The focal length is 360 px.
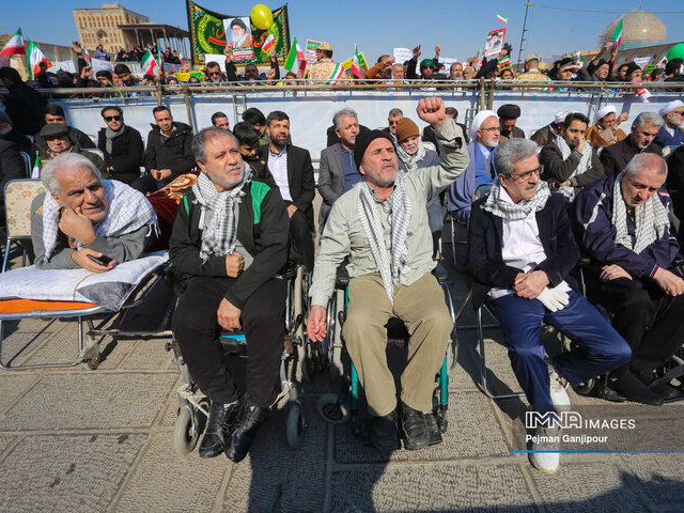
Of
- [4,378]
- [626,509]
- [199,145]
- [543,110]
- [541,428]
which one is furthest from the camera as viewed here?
[543,110]

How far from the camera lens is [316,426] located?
8.03 ft

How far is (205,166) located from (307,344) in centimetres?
151

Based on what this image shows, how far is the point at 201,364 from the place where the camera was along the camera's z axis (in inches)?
89.7

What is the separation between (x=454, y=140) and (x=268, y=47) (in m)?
12.7

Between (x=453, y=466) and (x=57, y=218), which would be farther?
(x=57, y=218)

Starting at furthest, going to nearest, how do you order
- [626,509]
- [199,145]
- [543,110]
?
[543,110] → [199,145] → [626,509]

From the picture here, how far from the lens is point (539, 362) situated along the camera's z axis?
2.18 meters

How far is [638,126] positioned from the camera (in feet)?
12.7

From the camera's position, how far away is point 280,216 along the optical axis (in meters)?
2.62

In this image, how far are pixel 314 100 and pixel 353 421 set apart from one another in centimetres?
714

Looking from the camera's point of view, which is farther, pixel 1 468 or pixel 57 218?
pixel 57 218

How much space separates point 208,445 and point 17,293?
1.74 m

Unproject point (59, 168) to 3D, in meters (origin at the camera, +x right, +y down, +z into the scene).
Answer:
(-1.98, -0.62, 2.60)

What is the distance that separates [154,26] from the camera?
3735 cm

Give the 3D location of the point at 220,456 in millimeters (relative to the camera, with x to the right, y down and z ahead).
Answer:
(-754, 1251, 2279)

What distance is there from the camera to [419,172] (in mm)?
2664

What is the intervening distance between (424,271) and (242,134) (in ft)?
8.54

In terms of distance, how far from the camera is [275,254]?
2.52m

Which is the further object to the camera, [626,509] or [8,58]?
[8,58]

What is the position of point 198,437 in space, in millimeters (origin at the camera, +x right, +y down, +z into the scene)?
(-944, 1195, 2413)

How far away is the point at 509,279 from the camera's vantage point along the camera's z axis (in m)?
2.39

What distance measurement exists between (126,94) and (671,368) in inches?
383
